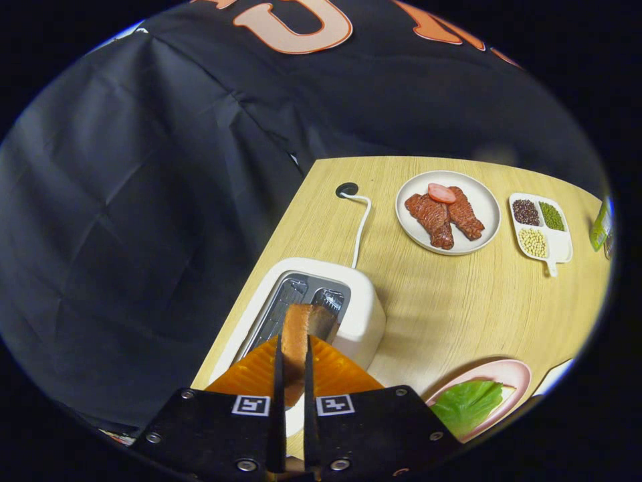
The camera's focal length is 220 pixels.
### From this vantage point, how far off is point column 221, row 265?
80.0 centimeters

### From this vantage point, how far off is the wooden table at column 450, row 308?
28.2 centimeters

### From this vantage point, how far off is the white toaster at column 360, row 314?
17.1 centimeters

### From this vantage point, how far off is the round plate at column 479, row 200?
34.3 centimeters

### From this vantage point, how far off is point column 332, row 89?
51.4 centimeters

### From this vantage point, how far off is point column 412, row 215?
38.9 centimeters

